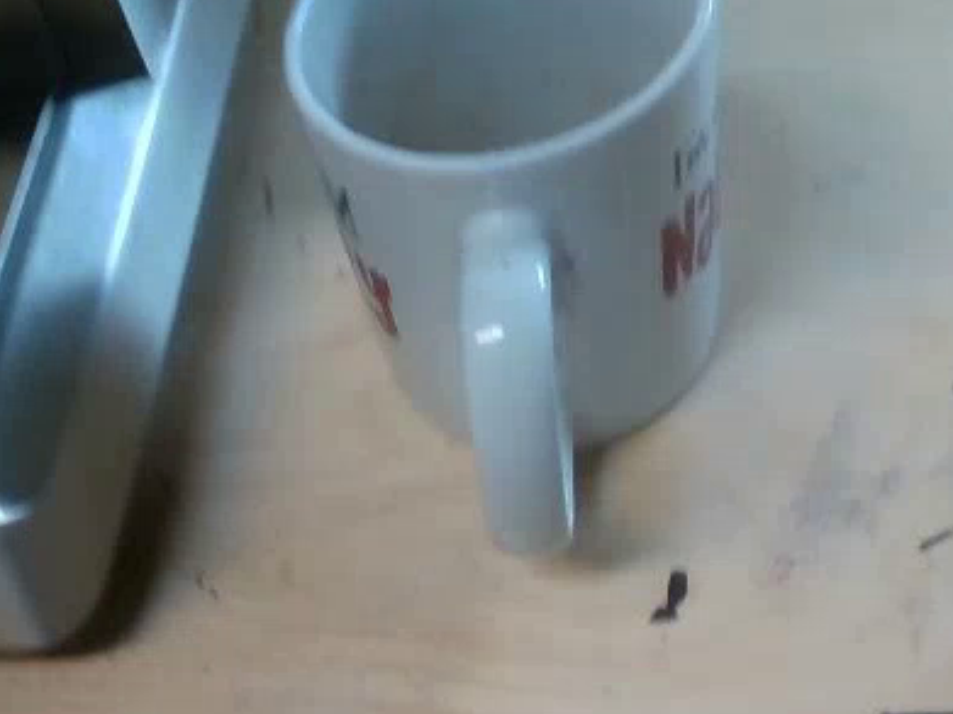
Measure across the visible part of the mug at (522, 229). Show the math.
Real span ≈ 7.8 cm
Edge pixels: (340, 232), (718, 226)
Span in the image = √((718 − 340)² + (232 − 226)²) = 378 px
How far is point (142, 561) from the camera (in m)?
0.344
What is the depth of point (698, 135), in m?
0.281
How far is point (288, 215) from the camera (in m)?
0.395
